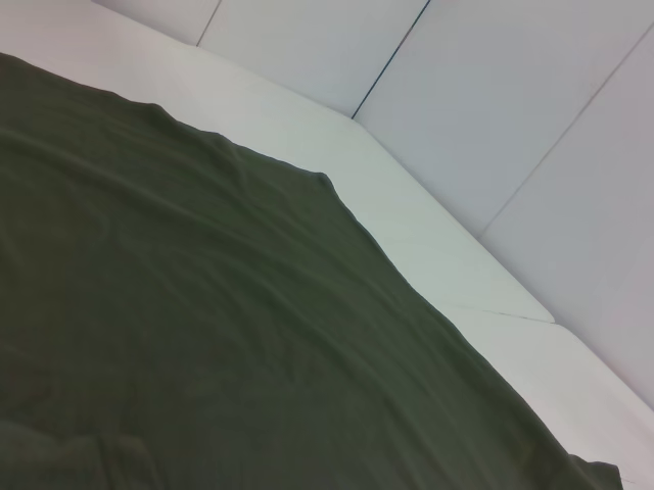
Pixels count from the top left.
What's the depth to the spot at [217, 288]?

It's about 17.1 inches away.

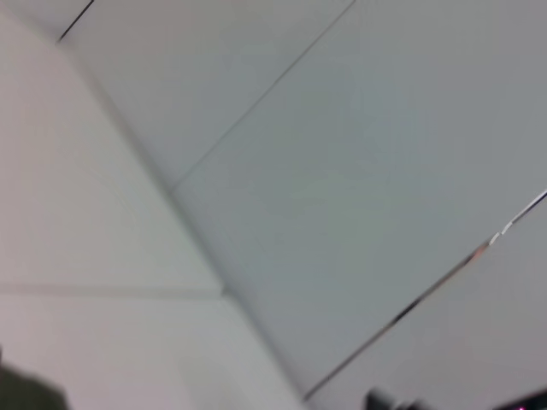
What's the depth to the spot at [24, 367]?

It's about 14.1 inches away.

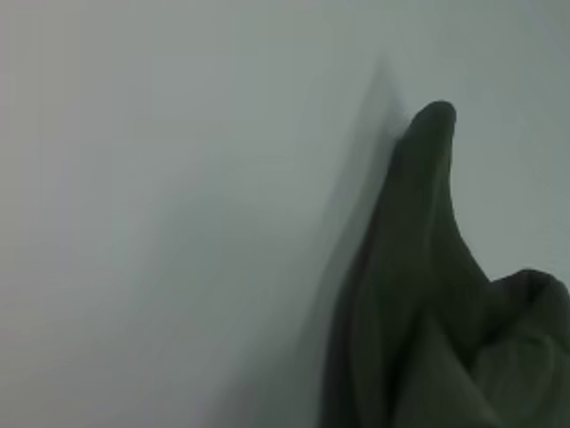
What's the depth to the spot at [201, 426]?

It's about 8.4 inches away.

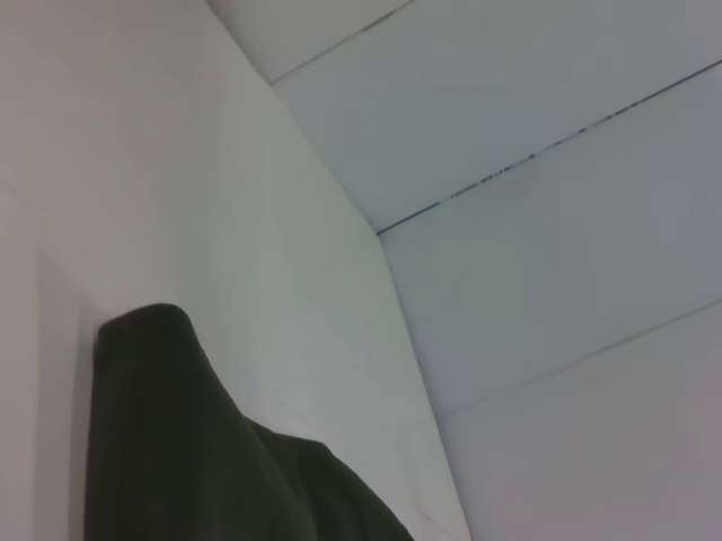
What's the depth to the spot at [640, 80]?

It's about 42.3 inches away.

